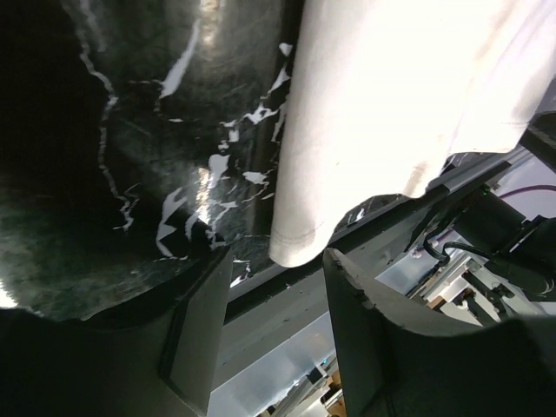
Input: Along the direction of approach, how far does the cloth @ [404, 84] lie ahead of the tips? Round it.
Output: 4 cm
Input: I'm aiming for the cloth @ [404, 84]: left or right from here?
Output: Right
